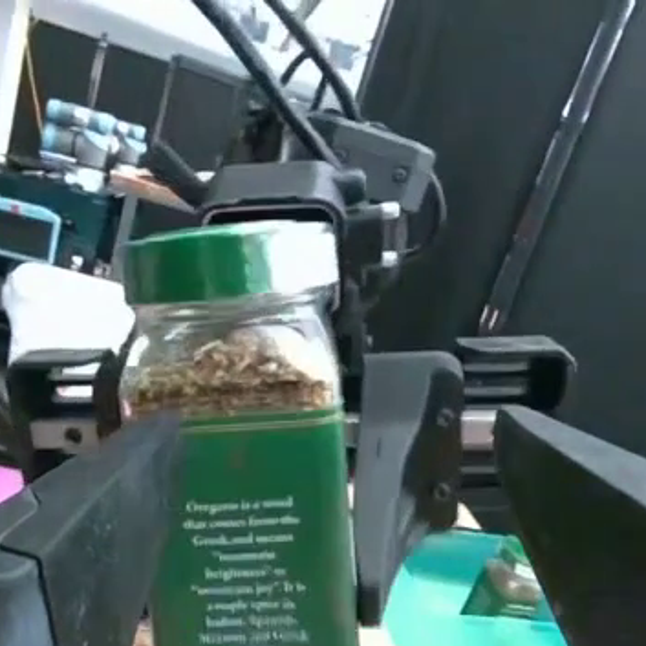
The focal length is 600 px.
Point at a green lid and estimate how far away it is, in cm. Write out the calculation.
Position in the image: (224, 262)
Opposite edges: (125, 272), (335, 251)
Size in pixels = sqrt((335 - 125)**2 + (272 - 251)**2) = 211 px
Real size ~ 4.2 cm
Distance = focal length * real size / size in pixels = 600 * 4.2 / 211 = 11.9 cm
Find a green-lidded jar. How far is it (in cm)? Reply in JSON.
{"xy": [233, 365], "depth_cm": 10.9}
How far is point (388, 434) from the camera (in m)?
0.156
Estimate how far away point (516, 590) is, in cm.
50.0
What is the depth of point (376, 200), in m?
0.255
